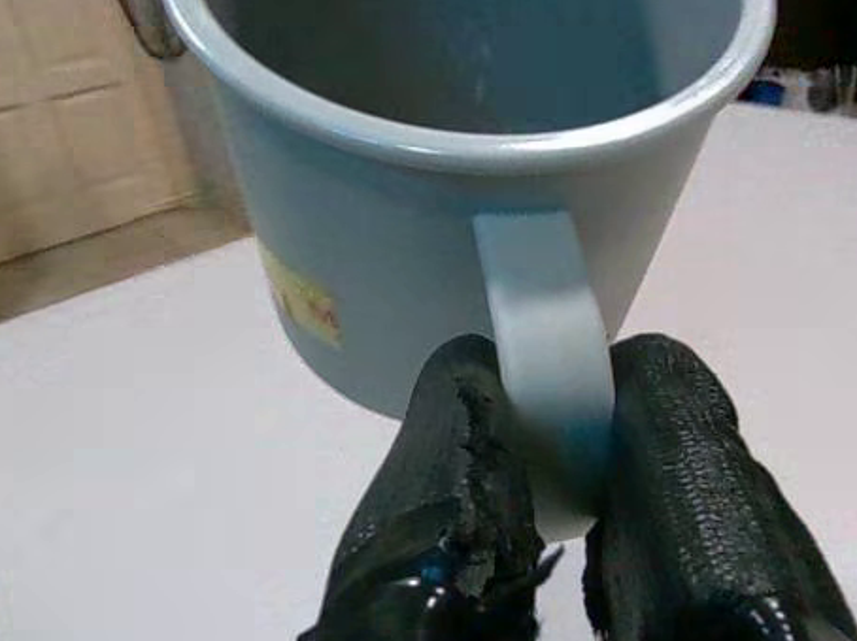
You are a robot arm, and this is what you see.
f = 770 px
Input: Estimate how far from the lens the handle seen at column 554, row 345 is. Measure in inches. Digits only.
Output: 3.2
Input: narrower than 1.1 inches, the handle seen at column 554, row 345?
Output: Yes.
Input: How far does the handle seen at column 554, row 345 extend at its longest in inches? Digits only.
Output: 1.4
